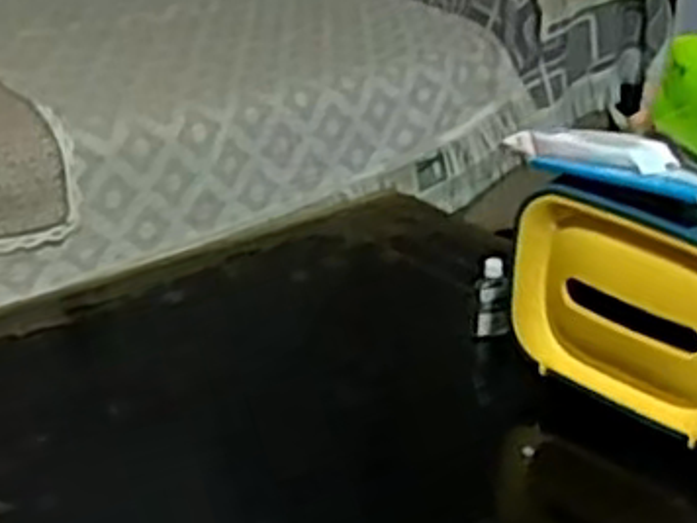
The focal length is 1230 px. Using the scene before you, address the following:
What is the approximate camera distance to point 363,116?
5.597ft

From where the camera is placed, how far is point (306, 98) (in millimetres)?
1636

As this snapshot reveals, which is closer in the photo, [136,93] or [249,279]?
[249,279]

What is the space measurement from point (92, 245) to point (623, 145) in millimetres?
849

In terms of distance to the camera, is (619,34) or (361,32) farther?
(619,34)

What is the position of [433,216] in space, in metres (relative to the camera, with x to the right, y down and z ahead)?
(0.073, -0.038, 1.043)

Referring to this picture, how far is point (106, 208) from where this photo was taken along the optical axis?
1452mm

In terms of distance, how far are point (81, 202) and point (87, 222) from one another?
2.5cm

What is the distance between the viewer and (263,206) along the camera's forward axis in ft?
5.267

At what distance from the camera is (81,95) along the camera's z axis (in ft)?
4.958

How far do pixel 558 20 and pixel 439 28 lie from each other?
0.203 m

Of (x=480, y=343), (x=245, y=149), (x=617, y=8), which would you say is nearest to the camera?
(x=480, y=343)

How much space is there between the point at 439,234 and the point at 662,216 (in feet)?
1.113

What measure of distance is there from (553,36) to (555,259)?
1266 millimetres

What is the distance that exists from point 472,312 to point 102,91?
796 millimetres

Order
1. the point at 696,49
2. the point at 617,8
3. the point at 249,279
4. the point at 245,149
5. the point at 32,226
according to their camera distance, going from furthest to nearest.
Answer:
the point at 617,8 → the point at 245,149 → the point at 32,226 → the point at 249,279 → the point at 696,49

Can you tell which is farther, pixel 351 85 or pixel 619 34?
pixel 619 34

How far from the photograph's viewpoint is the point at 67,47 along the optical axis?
1672mm

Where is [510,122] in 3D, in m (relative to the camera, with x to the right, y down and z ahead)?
(0.246, -0.212, 1.866)

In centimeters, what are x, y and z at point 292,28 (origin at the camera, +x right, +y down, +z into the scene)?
(-8.0, -34.7, 187.0)

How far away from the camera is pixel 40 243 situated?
4.645ft

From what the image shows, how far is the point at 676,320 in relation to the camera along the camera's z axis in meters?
0.705

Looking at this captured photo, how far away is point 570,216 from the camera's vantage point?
74.6 centimetres
